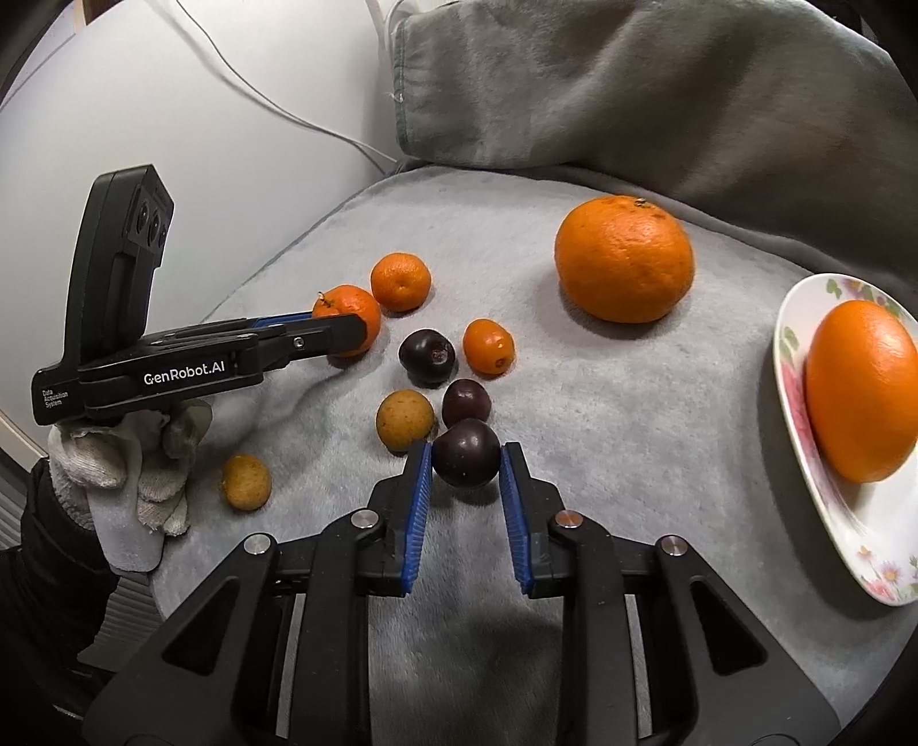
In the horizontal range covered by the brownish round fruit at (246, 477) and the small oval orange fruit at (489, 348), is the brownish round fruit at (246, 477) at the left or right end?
left
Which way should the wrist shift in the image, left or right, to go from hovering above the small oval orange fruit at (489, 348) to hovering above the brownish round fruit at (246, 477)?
left
